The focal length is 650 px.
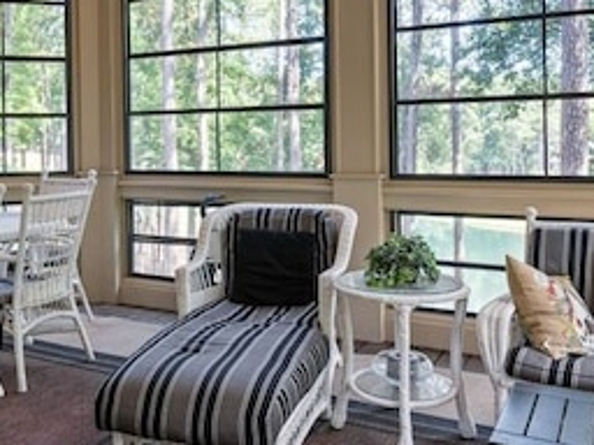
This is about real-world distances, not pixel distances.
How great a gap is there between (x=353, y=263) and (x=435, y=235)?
0.54m

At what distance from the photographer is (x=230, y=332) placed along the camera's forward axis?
2.89 metres

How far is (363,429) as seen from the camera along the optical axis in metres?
3.08

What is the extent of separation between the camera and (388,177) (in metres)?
4.19

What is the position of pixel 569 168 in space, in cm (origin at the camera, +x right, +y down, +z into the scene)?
(151, -33, 378)

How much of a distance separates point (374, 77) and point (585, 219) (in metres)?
1.43

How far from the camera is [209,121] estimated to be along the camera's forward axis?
4.75 m

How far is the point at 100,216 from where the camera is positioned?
16.8ft

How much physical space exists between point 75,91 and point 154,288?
1.67 m

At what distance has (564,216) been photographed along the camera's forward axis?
376 centimetres

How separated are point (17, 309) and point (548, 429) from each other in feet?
8.62

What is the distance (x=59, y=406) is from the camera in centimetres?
327

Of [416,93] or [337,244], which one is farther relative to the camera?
[416,93]

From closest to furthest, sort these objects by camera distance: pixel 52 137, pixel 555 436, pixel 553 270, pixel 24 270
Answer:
pixel 555 436 → pixel 553 270 → pixel 24 270 → pixel 52 137

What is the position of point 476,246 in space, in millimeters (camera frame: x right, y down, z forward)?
(1058, 115, 4065)

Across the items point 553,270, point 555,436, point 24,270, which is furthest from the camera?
point 24,270

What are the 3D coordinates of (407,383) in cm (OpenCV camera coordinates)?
(43, 63, 282)

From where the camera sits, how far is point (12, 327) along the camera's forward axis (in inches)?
138

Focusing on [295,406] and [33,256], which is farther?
[33,256]

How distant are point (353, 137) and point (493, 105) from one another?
2.81 ft

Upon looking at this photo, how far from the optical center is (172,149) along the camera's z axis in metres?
4.92

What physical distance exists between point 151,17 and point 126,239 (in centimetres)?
178

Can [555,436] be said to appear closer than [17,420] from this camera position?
Yes
